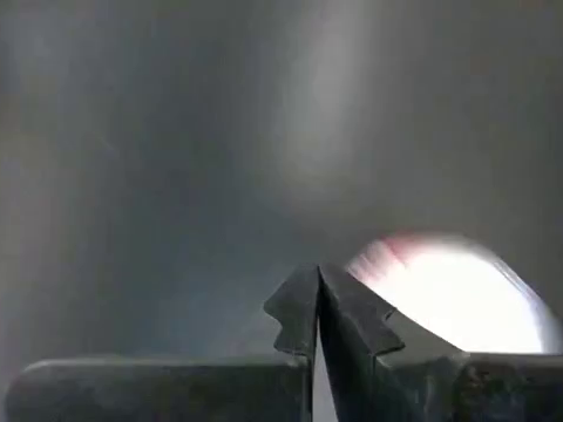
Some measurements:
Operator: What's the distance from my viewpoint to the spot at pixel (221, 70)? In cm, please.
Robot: approximately 21.1 centimeters
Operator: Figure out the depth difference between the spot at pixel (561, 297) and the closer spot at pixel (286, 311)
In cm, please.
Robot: approximately 13.0 centimeters
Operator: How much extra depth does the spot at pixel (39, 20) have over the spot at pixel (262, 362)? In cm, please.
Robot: approximately 17.9 centimeters
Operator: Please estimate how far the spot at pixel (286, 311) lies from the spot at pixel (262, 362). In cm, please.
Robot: approximately 3.9 centimeters
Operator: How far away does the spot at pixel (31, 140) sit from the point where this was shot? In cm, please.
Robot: approximately 21.3 centimeters
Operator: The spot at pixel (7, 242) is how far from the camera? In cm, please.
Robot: approximately 21.1 centimeters
